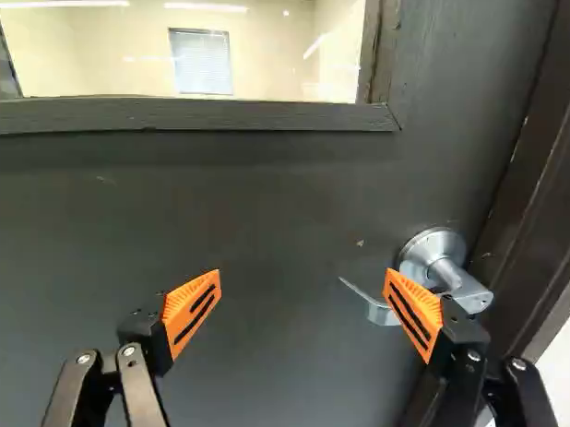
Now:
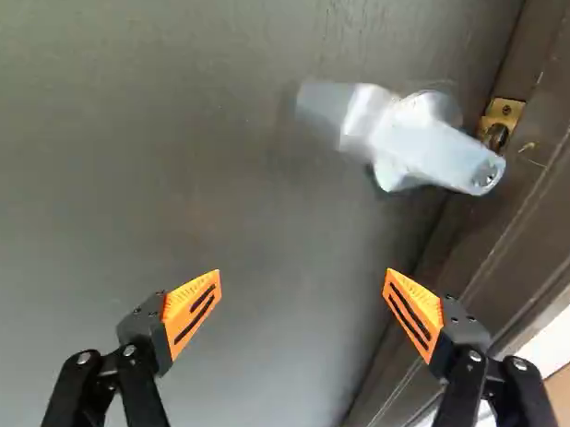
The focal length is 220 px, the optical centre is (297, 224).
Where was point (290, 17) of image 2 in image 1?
[342, 205]
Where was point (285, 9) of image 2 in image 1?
[340, 202]
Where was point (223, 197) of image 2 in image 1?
[296, 283]
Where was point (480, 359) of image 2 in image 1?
on the gripper
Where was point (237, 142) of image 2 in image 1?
[308, 256]
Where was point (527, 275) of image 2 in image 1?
[498, 340]
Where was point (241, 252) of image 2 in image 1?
[300, 315]
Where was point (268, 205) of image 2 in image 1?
[320, 287]
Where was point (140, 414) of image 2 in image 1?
on the gripper
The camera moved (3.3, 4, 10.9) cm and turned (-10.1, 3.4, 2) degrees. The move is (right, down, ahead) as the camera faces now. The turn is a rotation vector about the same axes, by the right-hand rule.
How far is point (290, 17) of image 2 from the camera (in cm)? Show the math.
Match in image 1: (342, 205)
Lens distortion: small
With the camera's turn undone = (342, 205) rotated by (10.1, -3.4, -2) degrees = (328, 164)
Parallax in y = 164 - 17 = 147 px
Pixels from centre = 164 - 224 = -60 px
Depth = (focal length * move down - pixels from centre * move ahead) / parallax = (220 * 4 - (-60) * 10.9) / 147 = (880 - (-654)) / 147 = 1534 / 147 = 10.4 cm
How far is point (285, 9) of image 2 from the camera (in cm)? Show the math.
Match in image 1: (340, 202)
Lens distortion: small
With the camera's turn undone = (340, 202) rotated by (10.1, -3.4, -2) degrees = (326, 161)
Parallax in y = 161 - 9 = 152 px
Pixels from centre = 161 - 224 = -63 px
Depth = (focal length * move down - pixels from centre * move ahead) / parallax = (220 * 4 - (-63) * 10.9) / 152 = (880 - (-686.7)) / 152 = 1566.7 / 152 = 10.3 cm
